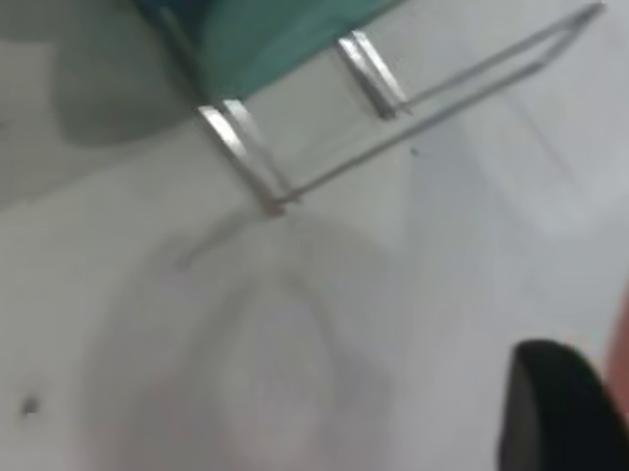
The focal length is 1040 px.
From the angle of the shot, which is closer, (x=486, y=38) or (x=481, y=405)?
(x=481, y=405)

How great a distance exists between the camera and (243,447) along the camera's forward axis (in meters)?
0.308

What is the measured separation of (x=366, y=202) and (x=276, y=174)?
47 millimetres

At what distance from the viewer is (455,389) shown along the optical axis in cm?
38.6

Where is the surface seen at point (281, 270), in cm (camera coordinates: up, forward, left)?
(-1.1, 33.8, 1.1)

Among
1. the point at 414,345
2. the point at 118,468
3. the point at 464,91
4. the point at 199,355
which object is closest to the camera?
the point at 118,468

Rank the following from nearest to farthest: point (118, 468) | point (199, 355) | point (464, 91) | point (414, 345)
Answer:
point (118, 468) < point (199, 355) < point (414, 345) < point (464, 91)

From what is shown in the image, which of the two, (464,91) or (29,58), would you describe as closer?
(29,58)

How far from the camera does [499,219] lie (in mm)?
438

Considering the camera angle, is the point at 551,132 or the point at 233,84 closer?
the point at 233,84

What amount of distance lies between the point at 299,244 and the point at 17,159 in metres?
0.105

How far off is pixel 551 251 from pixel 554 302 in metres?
0.024

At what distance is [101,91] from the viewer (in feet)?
1.003

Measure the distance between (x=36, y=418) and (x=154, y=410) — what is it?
37mm

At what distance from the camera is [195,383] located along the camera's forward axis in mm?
301

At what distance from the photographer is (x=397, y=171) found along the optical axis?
39.7 centimetres

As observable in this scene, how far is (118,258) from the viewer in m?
0.294

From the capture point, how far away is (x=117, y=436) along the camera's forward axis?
0.278m

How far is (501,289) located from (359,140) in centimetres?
9.0

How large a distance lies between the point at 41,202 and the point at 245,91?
0.069 m

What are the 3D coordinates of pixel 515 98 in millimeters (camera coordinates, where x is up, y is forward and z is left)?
(62, 477, -90)

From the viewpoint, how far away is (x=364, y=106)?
0.395 meters

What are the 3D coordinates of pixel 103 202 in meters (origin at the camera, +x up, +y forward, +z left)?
(0.009, 0.295, 0.060)
